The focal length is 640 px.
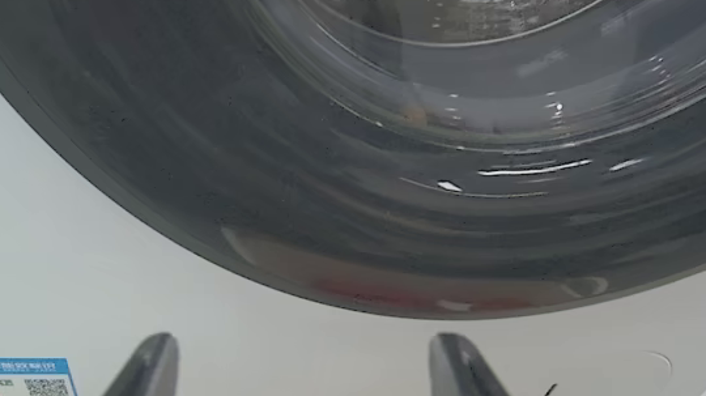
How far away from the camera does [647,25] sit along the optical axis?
12.32 inches

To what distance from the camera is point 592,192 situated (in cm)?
31.7

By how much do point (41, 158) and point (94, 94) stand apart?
5.9 centimetres

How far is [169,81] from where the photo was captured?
240 millimetres

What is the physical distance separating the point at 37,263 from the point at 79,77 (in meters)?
0.128

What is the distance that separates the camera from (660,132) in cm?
31.4

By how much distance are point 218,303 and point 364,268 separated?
0.092m

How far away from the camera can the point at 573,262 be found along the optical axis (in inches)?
13.08

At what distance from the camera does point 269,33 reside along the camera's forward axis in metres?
0.256

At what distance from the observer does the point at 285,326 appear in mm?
372

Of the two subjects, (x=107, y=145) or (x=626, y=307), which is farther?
(x=626, y=307)

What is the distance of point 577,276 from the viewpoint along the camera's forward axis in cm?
33.7

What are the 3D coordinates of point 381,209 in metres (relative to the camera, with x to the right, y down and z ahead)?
(0.013, 0.007, 0.296)

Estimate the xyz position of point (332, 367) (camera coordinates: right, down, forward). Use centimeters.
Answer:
(-1.3, 11.2, 41.1)

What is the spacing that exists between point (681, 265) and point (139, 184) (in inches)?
10.75

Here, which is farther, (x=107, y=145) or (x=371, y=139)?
(x=371, y=139)

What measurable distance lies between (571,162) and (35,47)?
0.233 m

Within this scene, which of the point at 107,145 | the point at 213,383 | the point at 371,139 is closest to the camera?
the point at 107,145

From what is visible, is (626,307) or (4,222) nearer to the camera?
(4,222)

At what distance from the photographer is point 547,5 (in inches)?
12.31

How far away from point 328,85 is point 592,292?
0.182m

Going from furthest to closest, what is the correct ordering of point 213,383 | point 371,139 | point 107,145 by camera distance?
point 213,383
point 371,139
point 107,145

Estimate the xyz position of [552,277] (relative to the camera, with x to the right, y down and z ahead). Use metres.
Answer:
(0.102, 0.042, 0.336)
